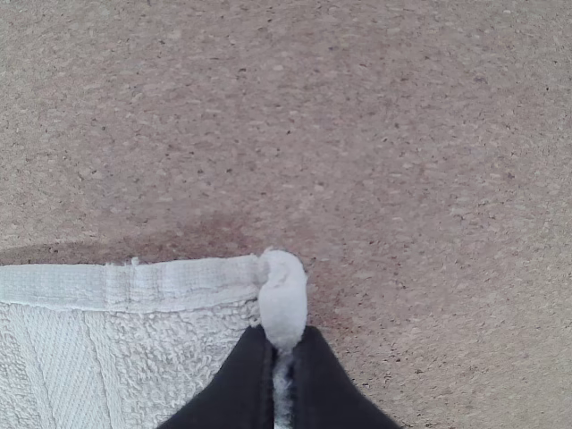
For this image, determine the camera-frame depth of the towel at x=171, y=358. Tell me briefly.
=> It's about 10.3 centimeters away.
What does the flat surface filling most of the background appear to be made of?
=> It appears to be made of cork or a pressed wood-particle board.
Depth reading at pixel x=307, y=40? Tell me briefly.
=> 9.6 centimeters, roughly.
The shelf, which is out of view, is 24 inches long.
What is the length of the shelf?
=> 24 inches
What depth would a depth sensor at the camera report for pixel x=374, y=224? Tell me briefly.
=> I'd estimate 10.2 centimeters.
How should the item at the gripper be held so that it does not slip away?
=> Pinched firmly at its corner
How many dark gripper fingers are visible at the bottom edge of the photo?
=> Two
